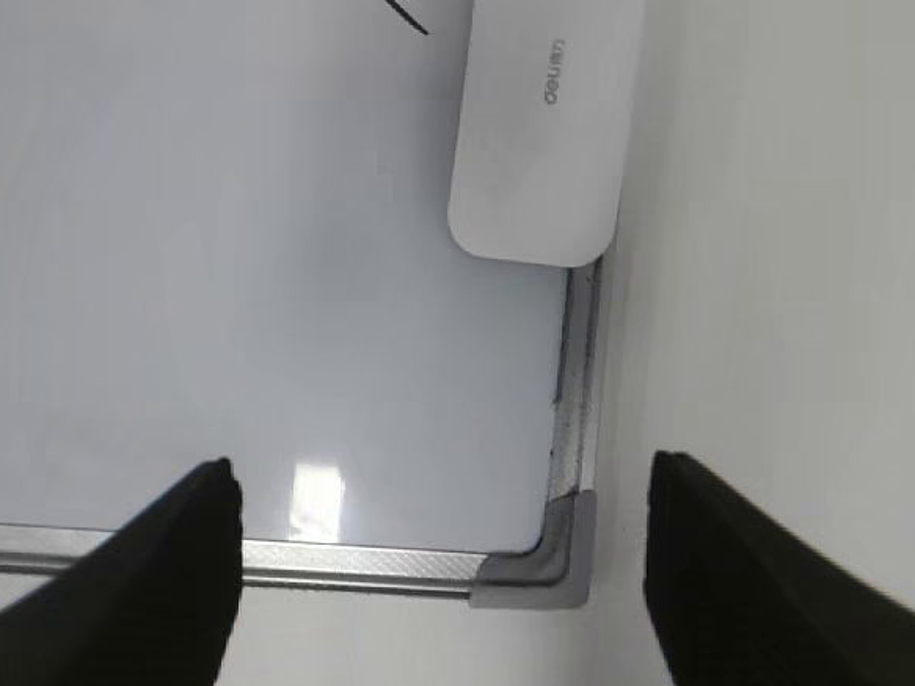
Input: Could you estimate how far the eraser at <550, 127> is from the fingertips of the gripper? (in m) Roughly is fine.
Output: 0.20
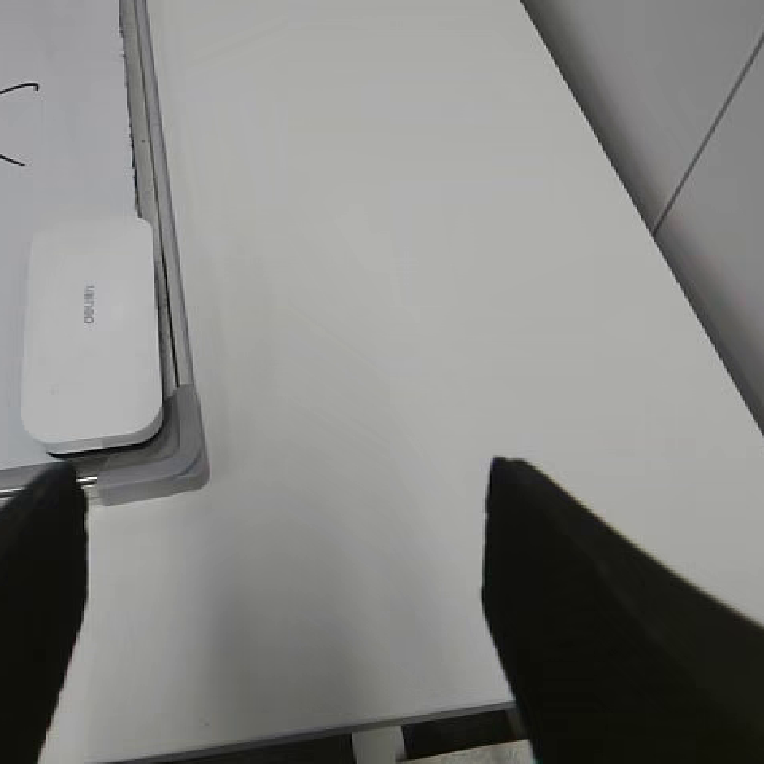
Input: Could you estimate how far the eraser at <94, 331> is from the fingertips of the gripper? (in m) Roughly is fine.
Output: 0.26
